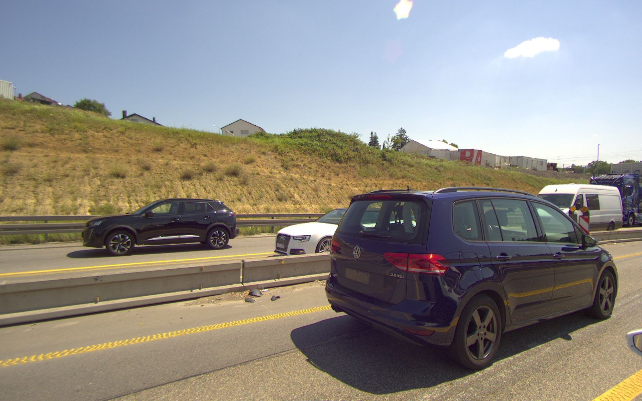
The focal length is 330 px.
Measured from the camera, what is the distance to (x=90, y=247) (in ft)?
32.1

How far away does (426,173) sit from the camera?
32.7 metres

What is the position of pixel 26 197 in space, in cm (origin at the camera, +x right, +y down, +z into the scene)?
(-1260, -22, 1400)

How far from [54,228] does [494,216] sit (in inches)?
495

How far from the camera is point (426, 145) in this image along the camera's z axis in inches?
2073

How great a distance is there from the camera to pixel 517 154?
6356cm

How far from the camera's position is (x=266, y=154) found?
83.1ft

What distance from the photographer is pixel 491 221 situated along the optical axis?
333cm

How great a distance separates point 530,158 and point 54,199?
78.6 meters

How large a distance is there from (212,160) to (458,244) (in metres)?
20.4

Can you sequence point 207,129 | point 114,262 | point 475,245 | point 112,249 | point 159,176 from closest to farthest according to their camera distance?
point 475,245 < point 114,262 < point 112,249 < point 159,176 < point 207,129

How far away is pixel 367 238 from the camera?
8.17ft

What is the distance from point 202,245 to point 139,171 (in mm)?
10252

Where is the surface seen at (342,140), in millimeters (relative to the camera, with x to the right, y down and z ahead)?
(1872, -5870, 31953)

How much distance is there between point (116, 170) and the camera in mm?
17329

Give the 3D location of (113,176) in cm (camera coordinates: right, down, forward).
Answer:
(-1094, -132, 1714)

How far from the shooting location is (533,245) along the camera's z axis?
12.1 ft

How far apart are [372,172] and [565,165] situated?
7409 centimetres

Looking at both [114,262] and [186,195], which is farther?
[186,195]

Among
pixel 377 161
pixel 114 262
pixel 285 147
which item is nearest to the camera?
pixel 114 262

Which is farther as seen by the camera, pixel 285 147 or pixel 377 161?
pixel 377 161

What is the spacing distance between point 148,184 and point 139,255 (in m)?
9.69

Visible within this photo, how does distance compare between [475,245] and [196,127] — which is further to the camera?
[196,127]
